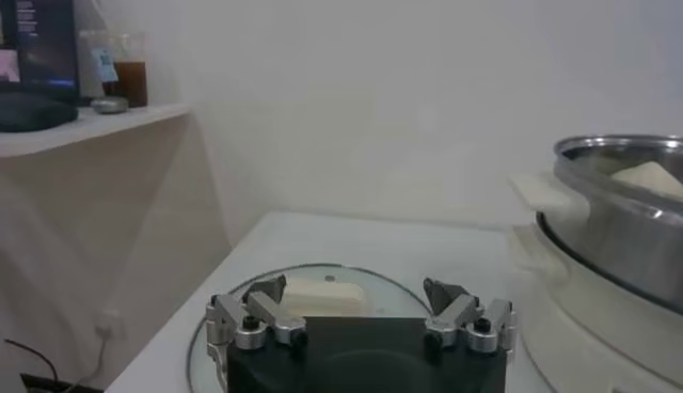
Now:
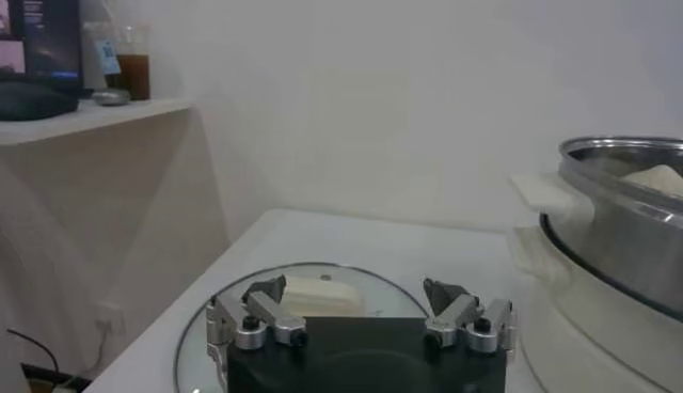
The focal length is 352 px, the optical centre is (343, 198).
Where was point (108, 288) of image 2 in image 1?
[107, 295]
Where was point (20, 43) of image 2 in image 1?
[14, 52]
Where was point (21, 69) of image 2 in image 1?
[16, 78]
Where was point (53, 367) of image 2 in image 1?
[52, 376]
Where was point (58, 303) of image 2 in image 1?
[56, 312]
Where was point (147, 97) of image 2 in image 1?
[145, 103]
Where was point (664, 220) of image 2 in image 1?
[654, 216]
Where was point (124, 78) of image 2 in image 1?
[121, 85]
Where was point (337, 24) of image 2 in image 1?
[333, 28]
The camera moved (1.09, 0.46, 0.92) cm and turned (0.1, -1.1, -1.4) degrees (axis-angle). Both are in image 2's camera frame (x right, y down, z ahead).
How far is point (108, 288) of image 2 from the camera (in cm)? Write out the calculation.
In image 1: (107, 295)
Lens distortion: small
With the camera's turn undone = (107, 295) rotated by (-0.1, 1.1, 1.4) degrees = (114, 289)
Disparity in x = 114 − 108 = 6 px, too small to triangulate
Depth by eye ≈ 92.9 cm
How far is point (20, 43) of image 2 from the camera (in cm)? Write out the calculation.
In image 1: (14, 52)
Lens distortion: small
With the camera's turn undone = (14, 52) rotated by (-0.1, 1.1, 1.4) degrees = (30, 47)
Disparity in x = 30 − 20 = 10 px
Pixels from centre = 30 − 343 = -313 px
Depth = (focal length × move right − pixels from centre × move ahead) / disparity = (352 × 1.09 − (-313) × 0.92) / 10 = (383.68 − (-287.96)) / 10 = 671.64 / 10 = 67.2 cm
